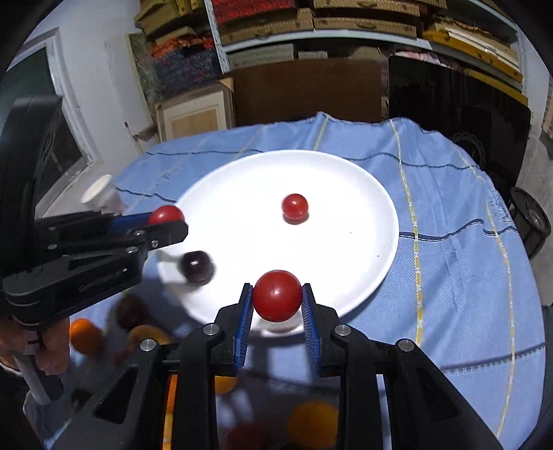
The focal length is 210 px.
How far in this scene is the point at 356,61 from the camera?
74.4 centimetres

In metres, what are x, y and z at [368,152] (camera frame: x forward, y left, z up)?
(0.322, -0.155, 0.142)

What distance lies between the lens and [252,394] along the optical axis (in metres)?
0.132

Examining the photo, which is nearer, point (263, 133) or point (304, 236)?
point (304, 236)

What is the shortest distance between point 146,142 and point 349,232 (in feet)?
5.300

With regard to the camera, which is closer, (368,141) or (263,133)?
(368,141)

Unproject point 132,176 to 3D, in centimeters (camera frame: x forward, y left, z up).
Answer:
(44.7, 38.1, 15.5)

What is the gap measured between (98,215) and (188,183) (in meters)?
0.241

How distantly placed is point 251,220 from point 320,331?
0.193 metres

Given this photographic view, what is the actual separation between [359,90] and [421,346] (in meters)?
1.151

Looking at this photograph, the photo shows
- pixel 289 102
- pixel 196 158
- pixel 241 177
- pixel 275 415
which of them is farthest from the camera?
pixel 289 102

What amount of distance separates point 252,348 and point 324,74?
1185 mm

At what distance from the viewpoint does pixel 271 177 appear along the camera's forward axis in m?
0.293

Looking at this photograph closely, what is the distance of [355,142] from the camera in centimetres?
35.5

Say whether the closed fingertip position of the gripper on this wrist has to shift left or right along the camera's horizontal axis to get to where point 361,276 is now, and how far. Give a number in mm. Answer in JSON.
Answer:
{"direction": "right", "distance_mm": 70}

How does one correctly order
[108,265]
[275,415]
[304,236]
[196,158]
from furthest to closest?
1. [196,158]
2. [304,236]
3. [275,415]
4. [108,265]

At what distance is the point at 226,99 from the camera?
3.375ft

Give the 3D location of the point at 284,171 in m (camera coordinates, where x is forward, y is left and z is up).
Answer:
(0.291, -0.010, 0.090)

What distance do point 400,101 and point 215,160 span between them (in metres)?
0.944

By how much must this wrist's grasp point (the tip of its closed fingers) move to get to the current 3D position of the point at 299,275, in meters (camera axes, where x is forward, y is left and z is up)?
(0.064, -0.018, 0.000)

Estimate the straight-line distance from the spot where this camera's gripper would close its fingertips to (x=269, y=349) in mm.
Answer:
63

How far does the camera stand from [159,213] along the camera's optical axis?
154mm

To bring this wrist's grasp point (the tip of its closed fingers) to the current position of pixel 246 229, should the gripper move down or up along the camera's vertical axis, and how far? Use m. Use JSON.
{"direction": "up", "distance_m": 0.044}

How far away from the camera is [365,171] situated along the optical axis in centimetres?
23.7

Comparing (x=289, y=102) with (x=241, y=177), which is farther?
(x=289, y=102)

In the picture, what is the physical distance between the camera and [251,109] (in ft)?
3.560

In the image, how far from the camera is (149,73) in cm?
101.0
